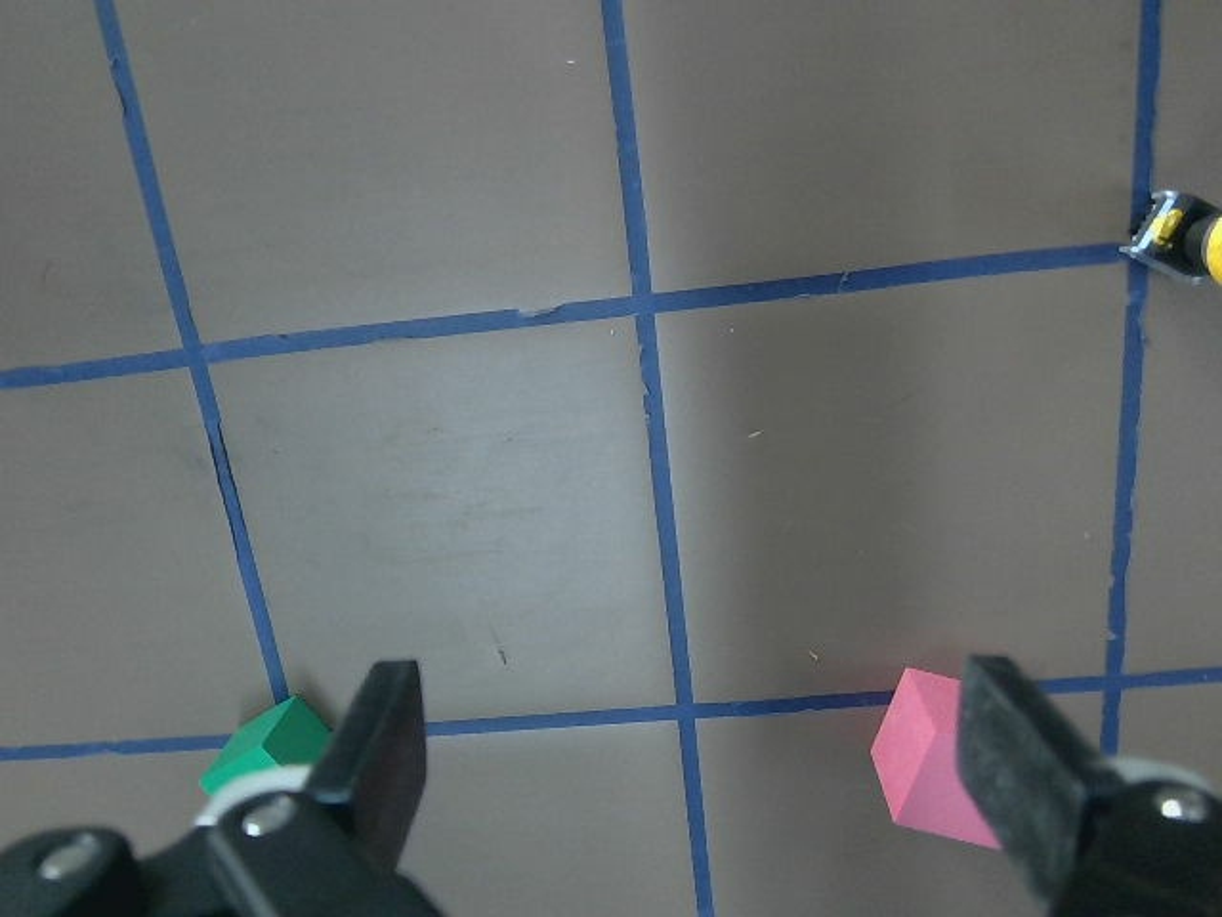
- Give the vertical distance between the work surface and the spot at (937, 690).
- 0.019m.
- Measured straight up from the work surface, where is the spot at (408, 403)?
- 0.000m.
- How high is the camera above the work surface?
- 0.447m.
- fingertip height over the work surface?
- 0.307m.
